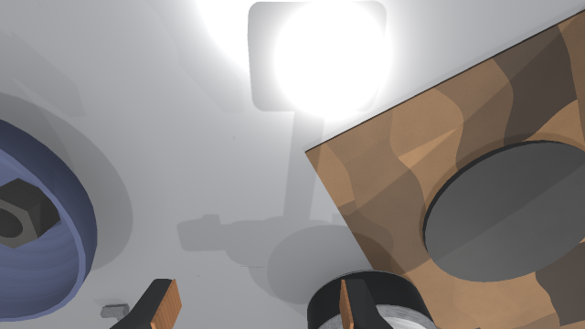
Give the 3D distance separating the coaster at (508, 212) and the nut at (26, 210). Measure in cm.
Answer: roughly 27.1 centimeters
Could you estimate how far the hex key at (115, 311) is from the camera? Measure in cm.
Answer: roughly 20.3 centimeters
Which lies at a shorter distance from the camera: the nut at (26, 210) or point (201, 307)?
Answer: the nut at (26, 210)
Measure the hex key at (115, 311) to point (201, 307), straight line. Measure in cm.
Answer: roughly 6.1 centimeters
